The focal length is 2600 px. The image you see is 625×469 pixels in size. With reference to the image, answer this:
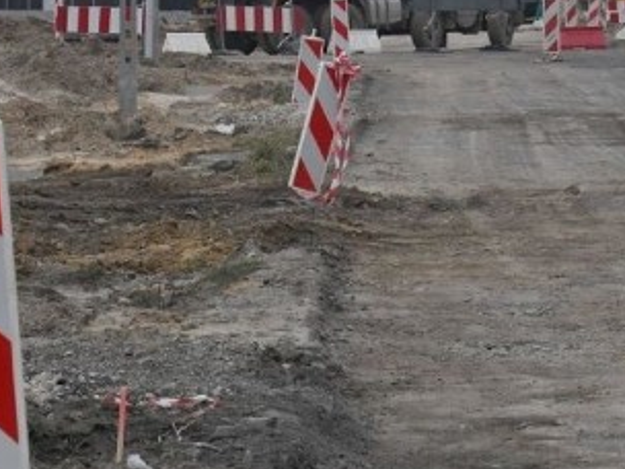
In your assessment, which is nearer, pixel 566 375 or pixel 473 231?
pixel 566 375

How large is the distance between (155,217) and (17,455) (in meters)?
12.4

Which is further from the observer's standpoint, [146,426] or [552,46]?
[552,46]

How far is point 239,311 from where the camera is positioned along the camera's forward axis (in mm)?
13484

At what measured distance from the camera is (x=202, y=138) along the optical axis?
2839cm

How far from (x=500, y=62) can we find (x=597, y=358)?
116ft

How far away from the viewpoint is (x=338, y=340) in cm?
1287

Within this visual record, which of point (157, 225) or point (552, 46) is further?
point (552, 46)

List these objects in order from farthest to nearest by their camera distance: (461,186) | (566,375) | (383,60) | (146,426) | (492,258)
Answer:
(383,60)
(461,186)
(492,258)
(566,375)
(146,426)

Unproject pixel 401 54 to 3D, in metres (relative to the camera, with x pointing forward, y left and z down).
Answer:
(53.68, -1.85, -3.71)

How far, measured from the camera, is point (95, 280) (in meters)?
15.3

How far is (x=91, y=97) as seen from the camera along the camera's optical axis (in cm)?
3710

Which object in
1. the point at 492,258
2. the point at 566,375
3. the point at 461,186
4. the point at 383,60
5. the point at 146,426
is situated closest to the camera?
the point at 146,426

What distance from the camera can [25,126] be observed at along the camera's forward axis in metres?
30.1

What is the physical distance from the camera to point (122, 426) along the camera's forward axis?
368 inches

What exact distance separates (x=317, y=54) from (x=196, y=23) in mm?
45969

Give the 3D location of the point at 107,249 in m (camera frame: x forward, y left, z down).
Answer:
(16.85, 1.33, 0.10)

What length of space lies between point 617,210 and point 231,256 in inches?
182

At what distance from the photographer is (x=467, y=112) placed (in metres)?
31.8

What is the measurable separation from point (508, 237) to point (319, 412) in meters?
7.62

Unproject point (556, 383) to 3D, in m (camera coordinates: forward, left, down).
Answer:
(11.59, -1.09, 0.67)

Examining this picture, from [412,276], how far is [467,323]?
212 cm

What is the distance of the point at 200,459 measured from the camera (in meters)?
9.27
